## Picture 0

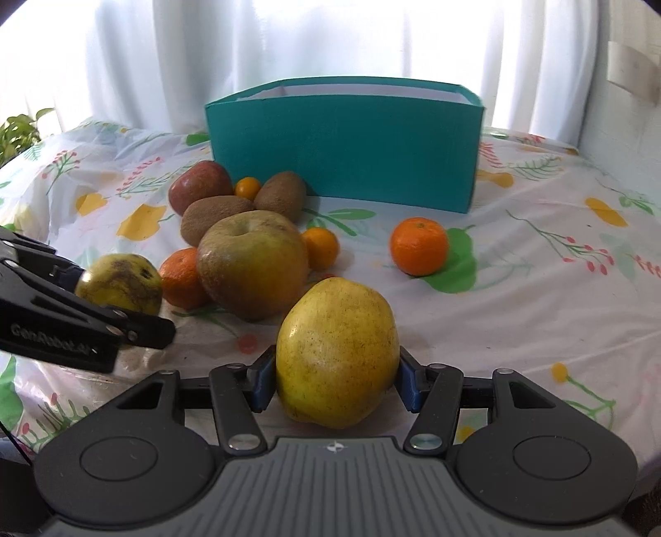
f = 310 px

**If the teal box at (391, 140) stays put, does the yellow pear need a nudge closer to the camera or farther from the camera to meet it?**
farther

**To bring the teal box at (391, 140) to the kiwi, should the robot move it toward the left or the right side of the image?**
left

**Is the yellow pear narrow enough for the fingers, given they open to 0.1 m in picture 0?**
yep

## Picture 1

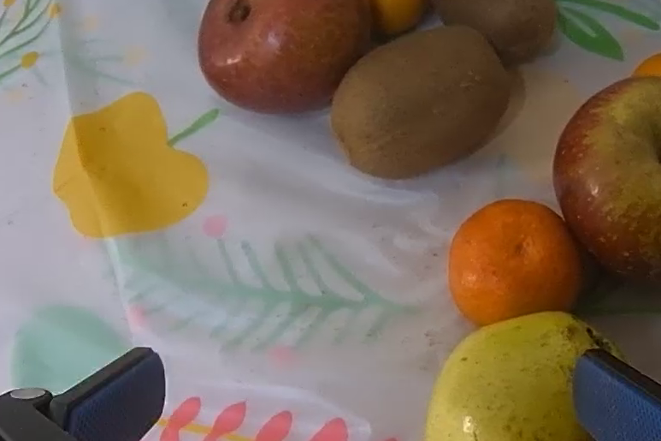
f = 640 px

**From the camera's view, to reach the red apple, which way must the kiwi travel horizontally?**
left

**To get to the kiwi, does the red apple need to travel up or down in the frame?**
down

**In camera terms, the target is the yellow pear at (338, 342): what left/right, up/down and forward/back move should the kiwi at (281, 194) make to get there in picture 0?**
0.05 m right / 0.09 m down / 0.15 m back

